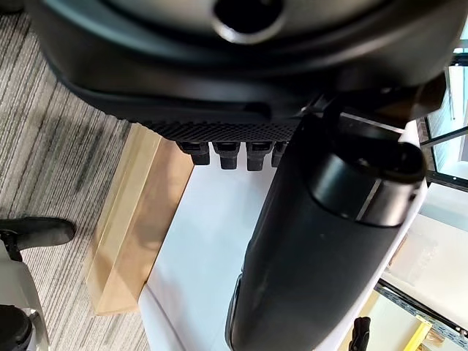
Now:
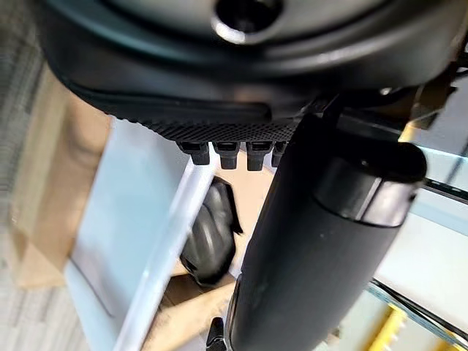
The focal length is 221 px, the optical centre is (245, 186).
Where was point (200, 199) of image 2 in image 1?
hidden
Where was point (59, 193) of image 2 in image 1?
[145, 217]
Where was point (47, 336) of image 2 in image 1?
out of view
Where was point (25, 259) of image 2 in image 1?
[106, 285]
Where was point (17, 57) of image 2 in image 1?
hidden
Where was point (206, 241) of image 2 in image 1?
hidden
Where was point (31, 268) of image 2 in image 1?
[110, 295]
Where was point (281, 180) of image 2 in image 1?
on the gripper
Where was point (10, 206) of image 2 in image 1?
[96, 227]
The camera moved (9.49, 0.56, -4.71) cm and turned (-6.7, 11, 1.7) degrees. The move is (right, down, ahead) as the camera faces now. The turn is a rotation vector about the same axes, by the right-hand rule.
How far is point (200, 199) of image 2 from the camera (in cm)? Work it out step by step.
Match in image 1: hidden, so can't triangulate
Estimated depth ~ 28.6 cm
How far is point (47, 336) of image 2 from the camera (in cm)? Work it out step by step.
Match in image 1: out of view, so can't triangulate
Estimated depth ~ 71.0 cm
